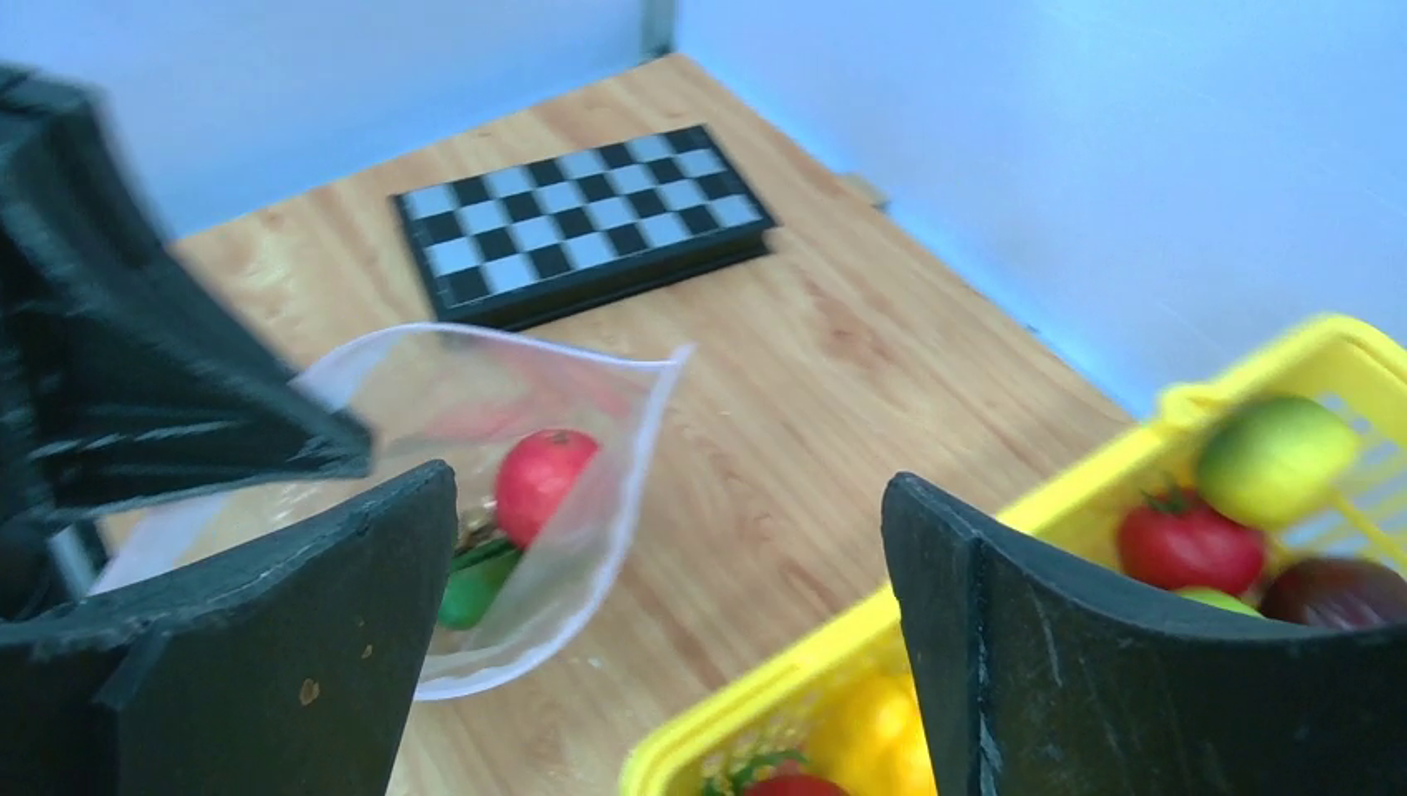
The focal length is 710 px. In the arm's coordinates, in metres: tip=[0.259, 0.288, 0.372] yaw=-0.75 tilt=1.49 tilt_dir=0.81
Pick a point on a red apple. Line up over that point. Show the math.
Red apple: pixel (550, 456)
Going straight down, the gripper lands at: (625, 752)
Offset right in the image ~ -0.056 m
Offset up in the image ~ 0.143 m
Image right, in the arm's axes = (cos(yaw), sin(yaw)) = (cos(-0.75), sin(-0.75)) = (0.732, -0.682)
Image up, in the arm's axes = (-sin(yaw), cos(yaw)) = (0.682, 0.732)
Move = offset right * image right + offset up * image up = -0.056 * (0.732, -0.682) + 0.143 * (0.682, 0.732) = (0.057, 0.143) m
Goal = tip + move = (0.259, 0.288) + (0.057, 0.143) = (0.316, 0.431) m
Length of the move = sqrt(0.057**2 + 0.143**2) = 0.154 m
Lined up before moving (within 0.02 m)? 0.154 >= 0.02, so no
